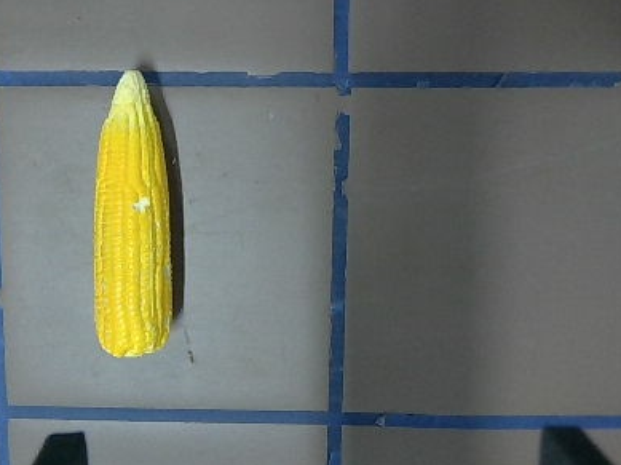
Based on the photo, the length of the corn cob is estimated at 186 millimeters.
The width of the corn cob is 47 millimeters.
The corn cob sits 471 millimeters from the camera.
